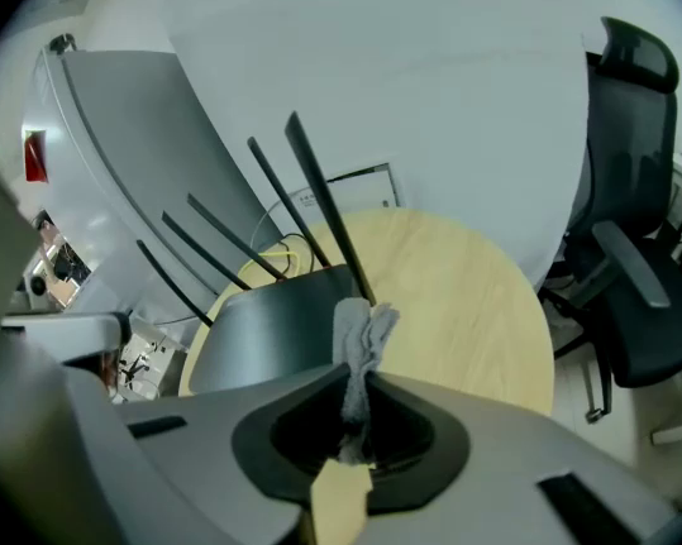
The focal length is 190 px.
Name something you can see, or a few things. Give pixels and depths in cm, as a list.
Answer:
- small grey cloth (362,335): 11.4 cm

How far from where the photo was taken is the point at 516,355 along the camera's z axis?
130 millimetres

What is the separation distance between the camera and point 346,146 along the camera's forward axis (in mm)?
387

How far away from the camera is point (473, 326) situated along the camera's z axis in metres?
0.170

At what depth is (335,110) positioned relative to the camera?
33.3 cm

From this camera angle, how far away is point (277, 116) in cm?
36.6

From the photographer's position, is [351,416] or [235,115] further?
[235,115]

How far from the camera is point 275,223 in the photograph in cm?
61.5

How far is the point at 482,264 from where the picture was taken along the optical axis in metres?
0.213

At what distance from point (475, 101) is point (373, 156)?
0.808 ft

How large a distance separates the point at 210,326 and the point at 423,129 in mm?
554

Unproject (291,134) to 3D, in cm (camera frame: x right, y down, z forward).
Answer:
(-3.4, -9.0, 10.8)

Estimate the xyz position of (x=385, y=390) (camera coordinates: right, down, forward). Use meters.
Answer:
(0.020, 0.056, 0.082)

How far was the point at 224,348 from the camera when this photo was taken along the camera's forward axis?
236 millimetres

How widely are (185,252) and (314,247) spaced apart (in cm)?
40.9

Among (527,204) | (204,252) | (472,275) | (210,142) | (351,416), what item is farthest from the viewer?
(210,142)

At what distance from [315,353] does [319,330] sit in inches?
0.98

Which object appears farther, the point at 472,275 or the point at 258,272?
the point at 258,272
